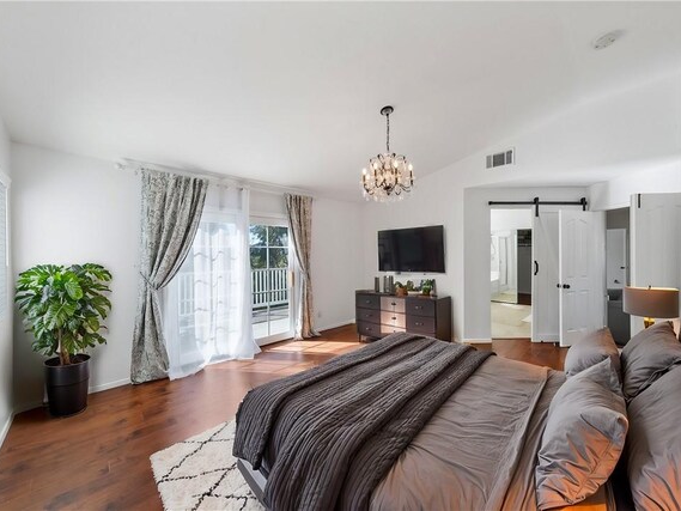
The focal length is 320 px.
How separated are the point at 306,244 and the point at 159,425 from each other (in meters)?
3.22

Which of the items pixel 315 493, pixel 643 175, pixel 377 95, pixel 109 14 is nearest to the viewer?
pixel 315 493

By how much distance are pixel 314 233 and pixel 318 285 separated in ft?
3.01

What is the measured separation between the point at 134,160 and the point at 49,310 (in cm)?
169

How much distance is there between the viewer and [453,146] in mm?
4328

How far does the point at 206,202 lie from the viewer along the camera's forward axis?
425 centimetres

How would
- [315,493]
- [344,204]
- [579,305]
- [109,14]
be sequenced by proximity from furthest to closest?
[344,204] → [579,305] → [109,14] → [315,493]

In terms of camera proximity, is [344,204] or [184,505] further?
[344,204]

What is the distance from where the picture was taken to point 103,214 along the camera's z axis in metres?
3.55

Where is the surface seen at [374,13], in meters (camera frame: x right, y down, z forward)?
(0.21, -1.51, 2.01)

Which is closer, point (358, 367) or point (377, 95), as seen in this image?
point (358, 367)

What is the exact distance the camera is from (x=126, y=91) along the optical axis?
2486 millimetres

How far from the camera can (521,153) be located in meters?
4.17

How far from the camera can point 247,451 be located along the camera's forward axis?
5.89ft

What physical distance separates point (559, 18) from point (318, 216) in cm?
416

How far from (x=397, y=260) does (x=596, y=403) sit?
445 centimetres

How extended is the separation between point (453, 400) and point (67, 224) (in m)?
3.83

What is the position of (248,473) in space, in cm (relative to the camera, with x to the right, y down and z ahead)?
(-54, 128, 193)

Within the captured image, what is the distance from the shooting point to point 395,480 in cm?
120

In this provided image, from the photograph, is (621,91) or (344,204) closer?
(621,91)

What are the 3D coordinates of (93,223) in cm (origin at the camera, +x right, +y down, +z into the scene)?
(-254, -33, 348)

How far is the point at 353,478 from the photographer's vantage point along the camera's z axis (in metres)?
1.26

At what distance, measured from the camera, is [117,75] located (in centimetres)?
232
